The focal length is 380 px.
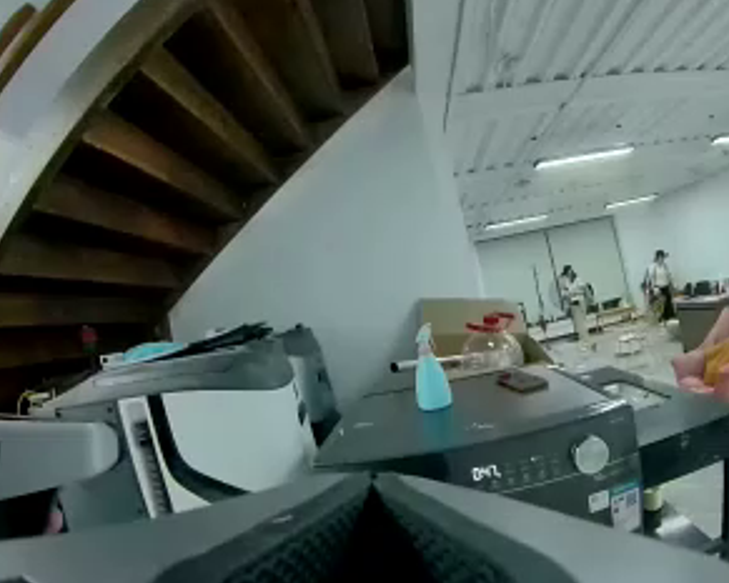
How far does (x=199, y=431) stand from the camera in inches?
31.84

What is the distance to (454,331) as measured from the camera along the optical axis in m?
1.94

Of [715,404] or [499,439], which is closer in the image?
[499,439]

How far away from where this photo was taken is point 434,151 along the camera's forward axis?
2281 millimetres

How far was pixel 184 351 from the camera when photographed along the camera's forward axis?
0.95m

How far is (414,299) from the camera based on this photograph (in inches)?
84.94

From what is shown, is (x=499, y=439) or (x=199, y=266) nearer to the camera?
(x=499, y=439)

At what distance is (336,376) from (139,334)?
1.26m

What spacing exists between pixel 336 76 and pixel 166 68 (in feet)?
3.57

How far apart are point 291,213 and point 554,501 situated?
1932 mm

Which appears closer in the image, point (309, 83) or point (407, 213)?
point (309, 83)

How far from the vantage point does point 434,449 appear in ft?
2.02

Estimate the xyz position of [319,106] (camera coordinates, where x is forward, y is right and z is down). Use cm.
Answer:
(195.2, -25.6, -102.5)

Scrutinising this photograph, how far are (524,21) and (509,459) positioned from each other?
2455 millimetres

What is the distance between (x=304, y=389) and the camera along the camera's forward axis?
62.41 inches

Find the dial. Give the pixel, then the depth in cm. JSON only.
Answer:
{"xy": [594, 456], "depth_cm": 55.8}

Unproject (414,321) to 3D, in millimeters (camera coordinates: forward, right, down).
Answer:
(2149, 288, 174)

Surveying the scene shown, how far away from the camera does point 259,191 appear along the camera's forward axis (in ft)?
7.01
